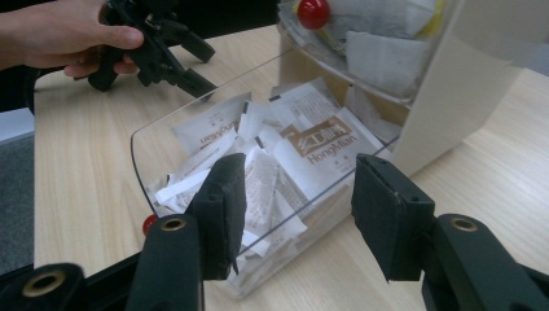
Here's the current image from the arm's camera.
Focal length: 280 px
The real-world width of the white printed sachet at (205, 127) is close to 2 centimetres.
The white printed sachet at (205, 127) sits 22 centimetres from the camera.
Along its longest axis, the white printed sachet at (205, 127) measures 5 centimetres.
